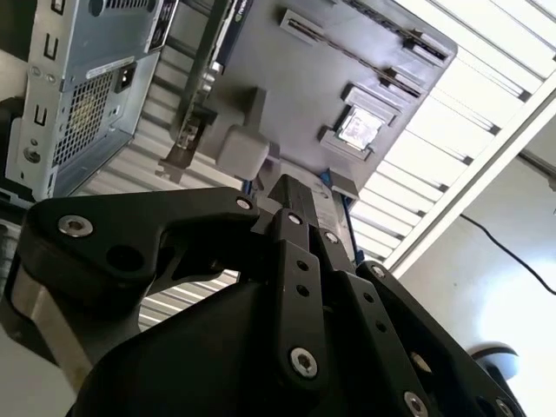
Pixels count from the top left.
Question: Would you say pixel column 419, row 314 is behind pixel column 480, row 321, depth-wise, from the camera's view?
Answer: no

Question: Tell me which of pixel column 113, row 178 and pixel column 431, row 368 is more distant from the lens.
Answer: pixel column 113, row 178

Question: What distance is pixel column 367, row 90 from the camera at? A rough figure will do.
Answer: ~33 cm

